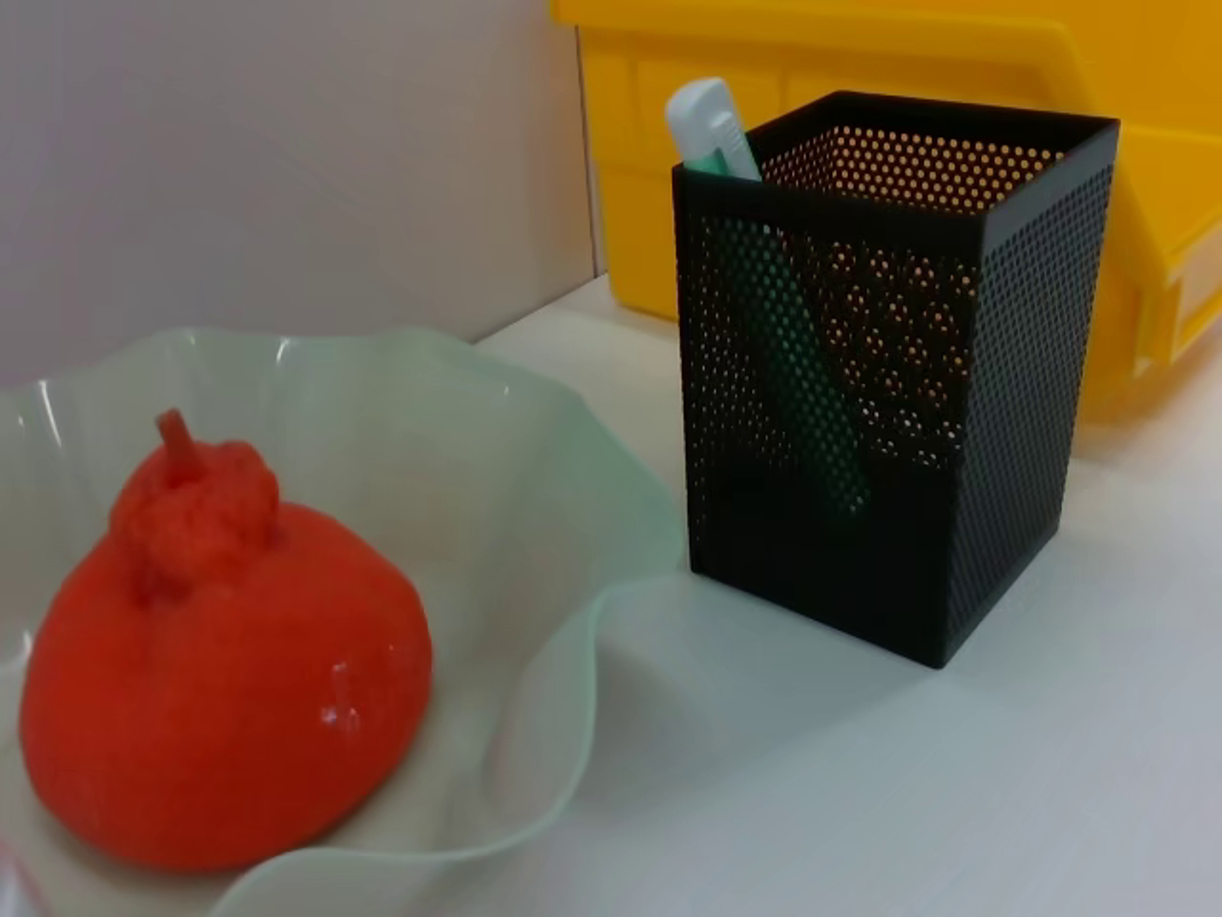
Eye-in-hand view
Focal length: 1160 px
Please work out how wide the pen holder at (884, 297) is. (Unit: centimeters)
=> 9.7
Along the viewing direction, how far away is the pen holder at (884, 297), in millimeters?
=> 232
